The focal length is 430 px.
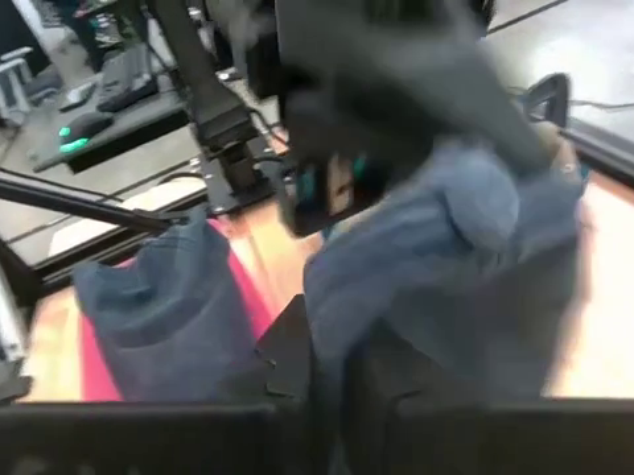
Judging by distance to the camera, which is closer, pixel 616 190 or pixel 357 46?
pixel 357 46

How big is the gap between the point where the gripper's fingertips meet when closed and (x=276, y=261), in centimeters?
43.0

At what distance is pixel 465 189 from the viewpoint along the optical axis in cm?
9.1

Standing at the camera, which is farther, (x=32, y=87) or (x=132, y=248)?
(x=32, y=87)

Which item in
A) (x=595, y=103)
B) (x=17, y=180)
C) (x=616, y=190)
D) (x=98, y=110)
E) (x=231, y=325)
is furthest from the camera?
(x=595, y=103)

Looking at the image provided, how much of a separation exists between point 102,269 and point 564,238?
1.524 feet

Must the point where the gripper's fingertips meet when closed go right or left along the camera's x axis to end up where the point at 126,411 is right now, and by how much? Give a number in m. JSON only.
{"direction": "left", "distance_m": 0.017}

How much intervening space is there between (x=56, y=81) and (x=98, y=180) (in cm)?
346.2

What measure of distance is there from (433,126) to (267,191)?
0.531 m

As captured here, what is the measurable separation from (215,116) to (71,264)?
0.339 metres

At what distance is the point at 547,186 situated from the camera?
3.91 inches

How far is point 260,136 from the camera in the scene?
66.5cm

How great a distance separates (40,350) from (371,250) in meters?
0.597

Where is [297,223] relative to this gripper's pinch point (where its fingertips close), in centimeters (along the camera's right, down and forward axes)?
(-1.1, -2.6, 9.3)

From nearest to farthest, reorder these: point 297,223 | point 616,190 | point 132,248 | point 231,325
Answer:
point 297,223
point 231,325
point 616,190
point 132,248

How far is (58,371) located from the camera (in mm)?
493

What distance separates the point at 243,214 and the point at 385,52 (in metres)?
0.534

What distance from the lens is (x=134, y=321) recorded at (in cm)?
38.3

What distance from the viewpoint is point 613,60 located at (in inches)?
89.08

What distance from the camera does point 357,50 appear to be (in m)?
0.113

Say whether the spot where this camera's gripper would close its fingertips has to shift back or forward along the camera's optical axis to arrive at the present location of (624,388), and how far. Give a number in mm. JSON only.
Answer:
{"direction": "forward", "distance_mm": 225}

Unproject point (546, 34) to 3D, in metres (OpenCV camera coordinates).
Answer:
(1.372, -1.221, 2.685)

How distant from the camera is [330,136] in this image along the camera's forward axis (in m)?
0.139

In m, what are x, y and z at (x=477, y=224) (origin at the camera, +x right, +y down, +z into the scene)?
(0.032, -0.003, 0.090)

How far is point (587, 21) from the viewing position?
2.648 metres

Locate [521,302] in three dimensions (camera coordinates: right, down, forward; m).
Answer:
(0.048, 0.016, 0.105)

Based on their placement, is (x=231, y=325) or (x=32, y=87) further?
(x=32, y=87)
